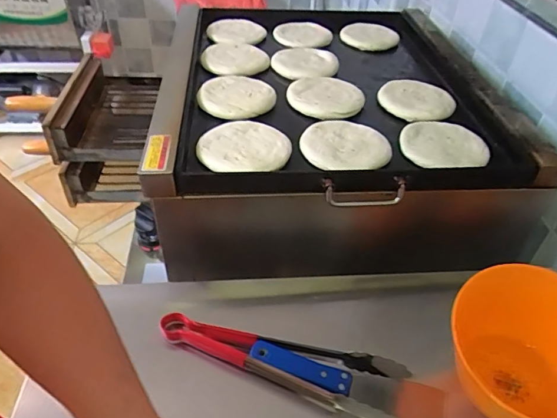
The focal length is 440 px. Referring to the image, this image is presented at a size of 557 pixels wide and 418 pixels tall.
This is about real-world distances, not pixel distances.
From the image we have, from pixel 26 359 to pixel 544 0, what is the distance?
1196 millimetres

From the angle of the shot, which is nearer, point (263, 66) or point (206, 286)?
point (206, 286)

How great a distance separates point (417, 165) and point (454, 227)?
4.30 inches

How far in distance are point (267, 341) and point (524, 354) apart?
0.959ft

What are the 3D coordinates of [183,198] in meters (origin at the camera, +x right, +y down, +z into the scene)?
(-0.123, -0.014, 0.578)

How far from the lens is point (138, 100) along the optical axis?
894mm

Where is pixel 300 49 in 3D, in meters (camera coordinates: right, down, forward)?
(0.046, -0.329, 0.916)

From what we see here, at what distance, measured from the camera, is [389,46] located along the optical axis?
100.1cm

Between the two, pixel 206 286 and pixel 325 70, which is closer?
pixel 206 286

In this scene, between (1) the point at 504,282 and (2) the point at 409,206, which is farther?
(2) the point at 409,206

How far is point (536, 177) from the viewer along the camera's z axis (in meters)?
0.622

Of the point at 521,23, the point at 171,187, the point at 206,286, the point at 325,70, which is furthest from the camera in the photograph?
the point at 521,23

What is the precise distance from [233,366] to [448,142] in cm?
45.5

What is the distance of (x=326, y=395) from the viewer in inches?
18.54

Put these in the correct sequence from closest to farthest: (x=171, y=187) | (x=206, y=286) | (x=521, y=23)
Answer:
(x=171, y=187) → (x=206, y=286) → (x=521, y=23)

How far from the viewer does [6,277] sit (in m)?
0.330

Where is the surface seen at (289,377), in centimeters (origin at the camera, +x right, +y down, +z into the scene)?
(1.2, 18.4, 48.3)

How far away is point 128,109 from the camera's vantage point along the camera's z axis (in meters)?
0.894

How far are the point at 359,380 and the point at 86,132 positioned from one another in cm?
62.6

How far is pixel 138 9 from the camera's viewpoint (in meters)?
2.047

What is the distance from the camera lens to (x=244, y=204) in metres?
0.595

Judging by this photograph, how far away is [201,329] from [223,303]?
0.533ft

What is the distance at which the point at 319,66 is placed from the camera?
2.809 feet
